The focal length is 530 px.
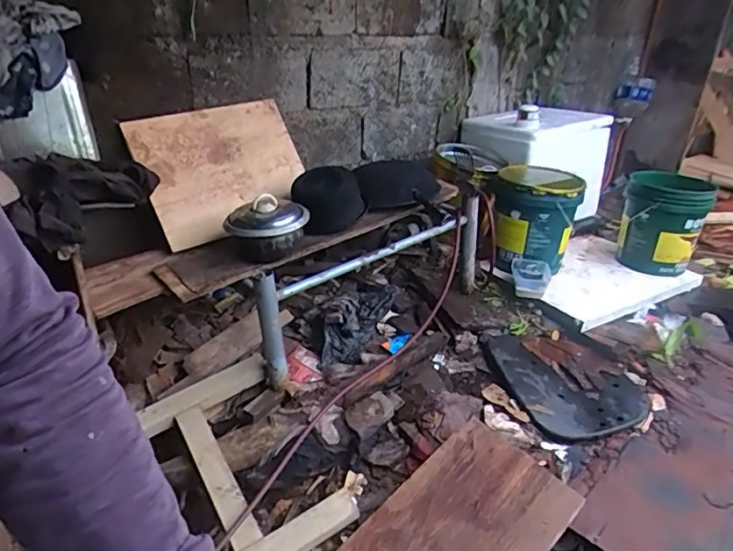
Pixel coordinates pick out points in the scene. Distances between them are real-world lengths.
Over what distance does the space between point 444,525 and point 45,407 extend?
1.005 meters

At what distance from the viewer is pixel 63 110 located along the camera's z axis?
1.193 m

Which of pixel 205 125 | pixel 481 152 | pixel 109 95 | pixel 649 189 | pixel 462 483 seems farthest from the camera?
pixel 481 152

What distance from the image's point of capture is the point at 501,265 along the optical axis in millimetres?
1930

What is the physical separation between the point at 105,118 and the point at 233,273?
1.922 ft

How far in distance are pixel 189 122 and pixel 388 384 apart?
3.239ft

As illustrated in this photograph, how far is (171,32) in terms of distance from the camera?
1.509 metres

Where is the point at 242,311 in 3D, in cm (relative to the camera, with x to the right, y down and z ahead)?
(-38.4, 11.0, 163.6)

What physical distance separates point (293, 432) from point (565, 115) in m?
1.908

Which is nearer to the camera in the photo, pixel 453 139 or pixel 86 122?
pixel 86 122

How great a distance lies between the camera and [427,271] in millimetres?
1918

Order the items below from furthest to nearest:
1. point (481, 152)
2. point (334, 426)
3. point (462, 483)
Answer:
point (481, 152) > point (334, 426) > point (462, 483)

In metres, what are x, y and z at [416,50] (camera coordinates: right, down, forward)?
(0.201, -0.895, 2.100)

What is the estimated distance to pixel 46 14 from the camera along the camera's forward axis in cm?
116.8

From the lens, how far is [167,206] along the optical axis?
1.487 m

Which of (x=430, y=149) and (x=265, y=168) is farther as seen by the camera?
(x=430, y=149)

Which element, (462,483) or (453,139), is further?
(453,139)

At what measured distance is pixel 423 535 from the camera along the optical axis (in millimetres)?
1103

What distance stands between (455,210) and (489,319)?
1.220 ft

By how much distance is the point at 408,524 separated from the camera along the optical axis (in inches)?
44.20

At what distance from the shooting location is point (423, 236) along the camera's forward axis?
161.4 centimetres

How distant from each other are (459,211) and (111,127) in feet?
3.456

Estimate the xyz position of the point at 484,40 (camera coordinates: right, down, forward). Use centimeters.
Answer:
(49.4, -98.2, 221.0)
